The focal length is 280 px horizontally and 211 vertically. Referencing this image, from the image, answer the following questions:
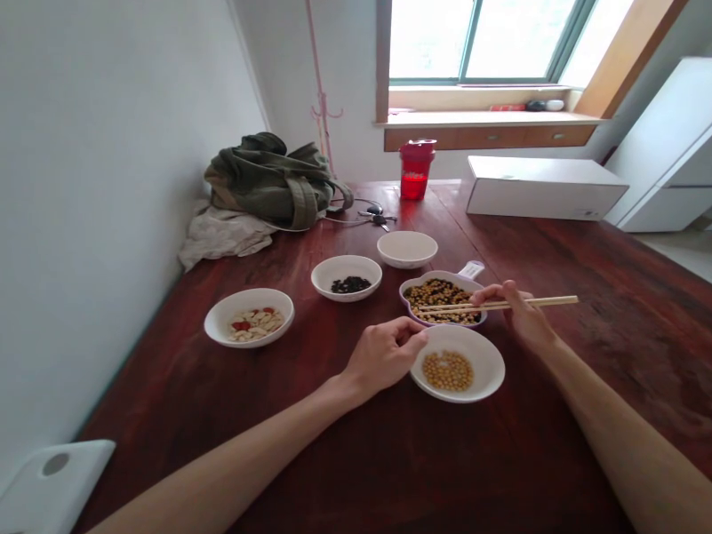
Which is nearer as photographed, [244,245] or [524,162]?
[244,245]

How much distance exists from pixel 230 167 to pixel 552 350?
73.3 centimetres

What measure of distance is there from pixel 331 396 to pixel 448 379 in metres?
0.157

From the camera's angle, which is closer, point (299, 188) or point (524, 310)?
point (524, 310)

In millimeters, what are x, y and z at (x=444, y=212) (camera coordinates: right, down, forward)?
(244, -197, 744)

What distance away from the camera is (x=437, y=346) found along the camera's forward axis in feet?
1.368

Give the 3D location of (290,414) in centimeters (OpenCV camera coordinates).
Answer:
(-6.7, 20.3, 31.1)

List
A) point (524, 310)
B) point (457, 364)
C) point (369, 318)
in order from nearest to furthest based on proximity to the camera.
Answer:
point (524, 310) < point (457, 364) < point (369, 318)

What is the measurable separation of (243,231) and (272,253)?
0.083m

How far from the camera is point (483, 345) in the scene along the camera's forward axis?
0.368m

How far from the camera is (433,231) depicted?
2.215 feet

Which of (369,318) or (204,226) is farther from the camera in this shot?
(204,226)

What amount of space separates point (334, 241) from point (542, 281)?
445mm

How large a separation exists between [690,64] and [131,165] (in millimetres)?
2556

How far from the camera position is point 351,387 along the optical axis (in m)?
0.327

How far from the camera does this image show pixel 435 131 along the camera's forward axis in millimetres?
1770

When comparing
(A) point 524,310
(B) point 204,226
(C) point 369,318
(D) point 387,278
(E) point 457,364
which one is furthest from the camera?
(B) point 204,226

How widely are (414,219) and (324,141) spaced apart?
1.172m

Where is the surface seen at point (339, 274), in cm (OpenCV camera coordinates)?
(-2.9, 1.7, 54.1)

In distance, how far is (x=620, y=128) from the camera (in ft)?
5.615

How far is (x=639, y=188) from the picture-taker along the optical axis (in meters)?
1.725

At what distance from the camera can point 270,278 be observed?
0.557 metres

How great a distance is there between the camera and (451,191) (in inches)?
34.08
